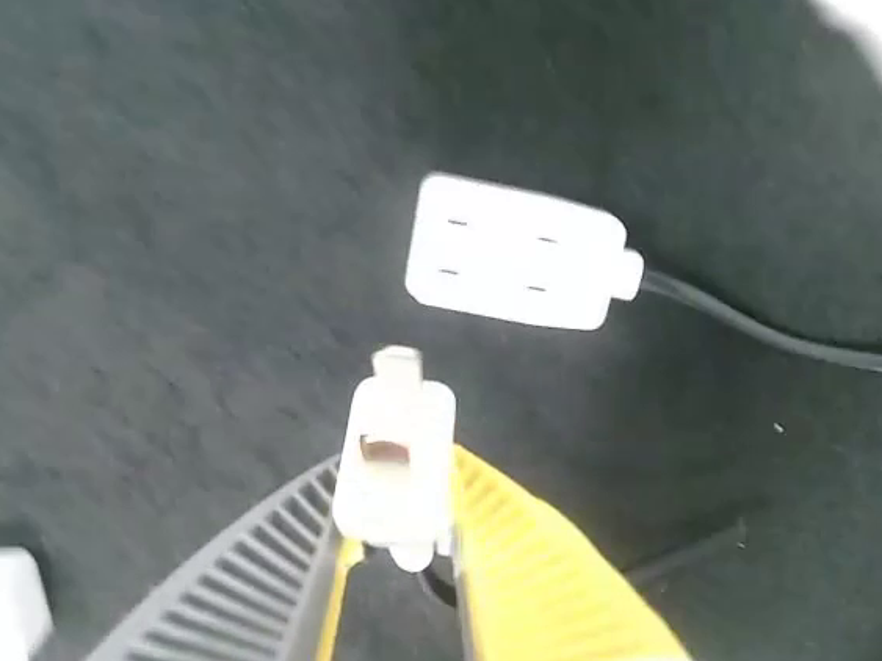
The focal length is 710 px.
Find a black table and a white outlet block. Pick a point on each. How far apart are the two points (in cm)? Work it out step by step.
Black table: at (152, 224), depth ~ 18.9 cm
White outlet block: at (514, 274), depth ~ 17.2 cm
Offset in the image plane ~ 9.5 cm
Depth offset = 18.9 - 17.2 = 1.7 cm
Straight-line distance = sqrt(offset in the image plane**2 + depth offset**2) = sqrt(9.5**2 + 1.7**2) = 9.7 cm
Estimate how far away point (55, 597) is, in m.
0.227
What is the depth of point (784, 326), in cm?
19.3
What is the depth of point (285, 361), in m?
0.200
